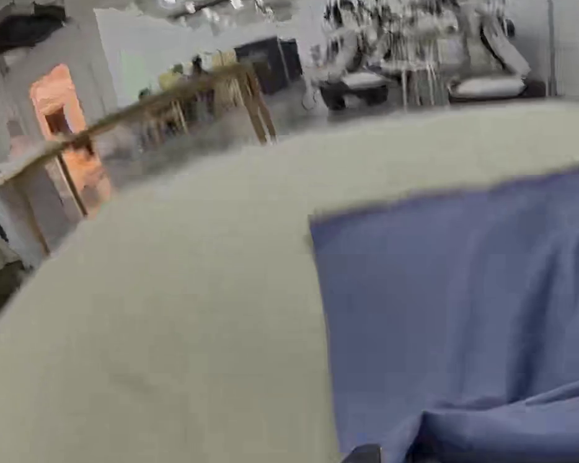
How far does the camera sit from the spot at pixel <296, 344>? (Unit: mm) Answer: around 275 mm
How much is the distance from the spot at pixel <532, 335> to the spot at pixel <137, 350>? (Unit: mm) Answer: around 360 mm
i need the depth for the spot at pixel <82, 296>
(Unit: mm) Answer: around 525 mm
Work out how far the spot at pixel <480, 284> is from the camera's viewpoint. (Unit: mm) Answer: around 241 mm
Please report the distance between the lens and the spot at pixel <113, 350>. (Unit: mm) Answer: around 360 mm
how much deeper in the frame is the spot at pixel <525, 86> than the spot at pixel <137, 350>
(Unit: mm) Answer: around 1631 mm
